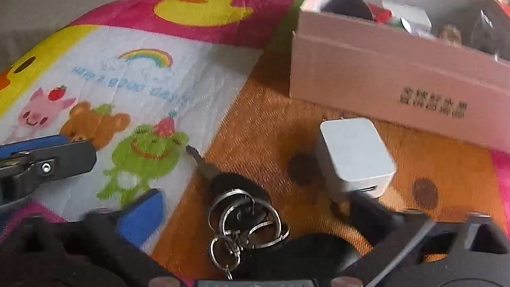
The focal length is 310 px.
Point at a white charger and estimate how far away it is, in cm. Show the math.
Location: (354, 159)
Endpoints: (318, 163), (390, 154)
Apparent size = √((390 − 318)² + (163 − 154)²) = 73 px
Actual size ≈ 3.9 cm
Distance from the camera = focal length × actual size ÷ apparent size = 310 × 3.9 ÷ 73 = 16.6 cm
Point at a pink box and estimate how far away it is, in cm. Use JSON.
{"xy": [379, 71], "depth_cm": 17.8}
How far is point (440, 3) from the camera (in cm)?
28.9
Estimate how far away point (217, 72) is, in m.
0.246
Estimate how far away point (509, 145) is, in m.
0.168
